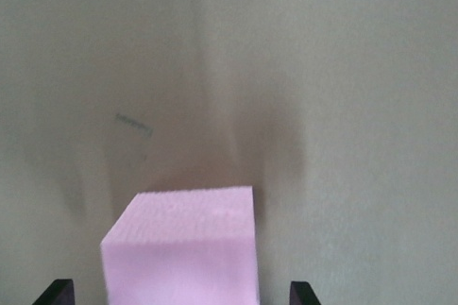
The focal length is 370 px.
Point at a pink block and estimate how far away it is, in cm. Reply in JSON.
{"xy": [179, 254], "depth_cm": 12.3}
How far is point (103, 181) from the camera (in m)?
0.19
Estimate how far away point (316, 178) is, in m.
0.18
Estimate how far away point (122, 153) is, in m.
0.18
